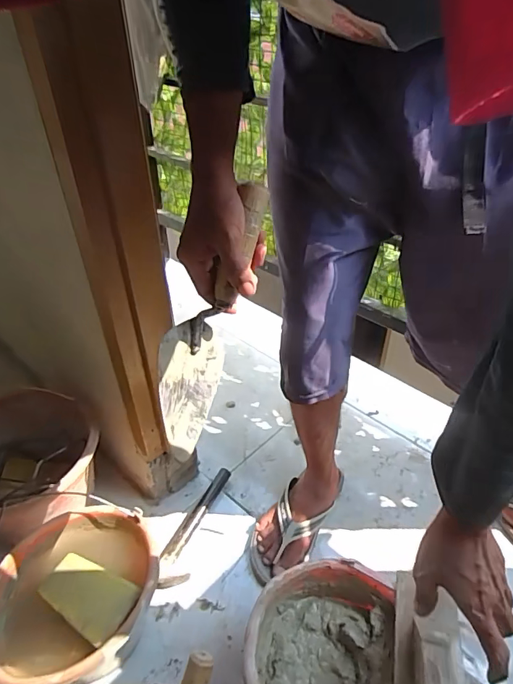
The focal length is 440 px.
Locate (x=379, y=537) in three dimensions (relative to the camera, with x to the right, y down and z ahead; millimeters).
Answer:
(251, 396, 887)

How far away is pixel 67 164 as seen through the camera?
506 millimetres

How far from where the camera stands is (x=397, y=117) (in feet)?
1.53

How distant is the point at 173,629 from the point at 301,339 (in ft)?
1.76

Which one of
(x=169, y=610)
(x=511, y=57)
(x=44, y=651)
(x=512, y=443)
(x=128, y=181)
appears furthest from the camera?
(x=169, y=610)

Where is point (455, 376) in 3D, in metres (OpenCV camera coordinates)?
(0.336, 0.057, 0.730)

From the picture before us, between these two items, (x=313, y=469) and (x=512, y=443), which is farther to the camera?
(x=313, y=469)

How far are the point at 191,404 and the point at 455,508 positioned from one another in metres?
0.29

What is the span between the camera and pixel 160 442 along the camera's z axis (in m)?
0.84

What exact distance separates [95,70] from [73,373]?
0.61m

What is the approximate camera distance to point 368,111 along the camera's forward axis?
1.545ft

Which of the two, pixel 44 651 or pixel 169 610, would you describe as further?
pixel 169 610

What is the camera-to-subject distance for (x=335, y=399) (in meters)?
0.76

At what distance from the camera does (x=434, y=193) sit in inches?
19.81

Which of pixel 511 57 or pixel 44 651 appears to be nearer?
pixel 511 57

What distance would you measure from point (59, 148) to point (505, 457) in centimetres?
55.1

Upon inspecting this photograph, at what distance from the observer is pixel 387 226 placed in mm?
577

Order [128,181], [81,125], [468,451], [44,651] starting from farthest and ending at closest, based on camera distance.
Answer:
1. [44,651]
2. [128,181]
3. [81,125]
4. [468,451]

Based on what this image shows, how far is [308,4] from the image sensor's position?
26.6cm

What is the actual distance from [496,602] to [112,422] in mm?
721

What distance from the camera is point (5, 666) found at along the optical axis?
1.875 ft

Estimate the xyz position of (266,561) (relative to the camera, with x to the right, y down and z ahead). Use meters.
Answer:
(0.019, 0.399, 0.804)

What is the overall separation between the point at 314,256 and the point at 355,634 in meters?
0.53
